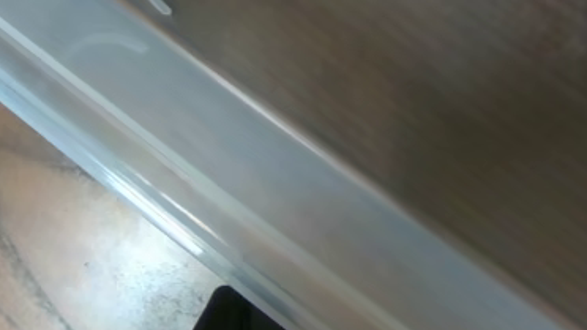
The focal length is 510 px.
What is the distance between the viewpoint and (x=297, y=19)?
0.17 m

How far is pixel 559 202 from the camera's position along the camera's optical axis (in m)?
0.17

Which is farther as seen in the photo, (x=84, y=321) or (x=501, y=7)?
(x=84, y=321)

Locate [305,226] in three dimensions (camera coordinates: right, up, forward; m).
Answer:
(0.003, -0.021, 0.176)

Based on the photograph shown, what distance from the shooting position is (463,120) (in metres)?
0.17

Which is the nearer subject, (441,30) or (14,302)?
(441,30)

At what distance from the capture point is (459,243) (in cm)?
17.1

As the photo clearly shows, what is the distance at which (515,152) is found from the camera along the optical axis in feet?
0.54

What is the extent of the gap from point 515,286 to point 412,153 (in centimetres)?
5.2

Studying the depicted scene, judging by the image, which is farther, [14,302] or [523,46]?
[14,302]

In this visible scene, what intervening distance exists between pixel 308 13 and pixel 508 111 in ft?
0.23

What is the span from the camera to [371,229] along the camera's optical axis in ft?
0.57

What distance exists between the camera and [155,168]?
0.17 metres

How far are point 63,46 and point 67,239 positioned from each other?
7.1 cm

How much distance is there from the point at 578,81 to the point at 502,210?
45mm

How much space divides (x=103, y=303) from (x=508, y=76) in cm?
15.9

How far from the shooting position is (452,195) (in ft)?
0.55

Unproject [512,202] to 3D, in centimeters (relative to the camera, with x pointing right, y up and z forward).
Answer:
(6.7, -1.2, 16.8)

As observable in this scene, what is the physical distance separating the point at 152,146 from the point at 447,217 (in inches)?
3.95

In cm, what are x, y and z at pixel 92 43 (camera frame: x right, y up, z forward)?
(-7.1, 4.3, 17.2)

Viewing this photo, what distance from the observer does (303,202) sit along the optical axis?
174mm
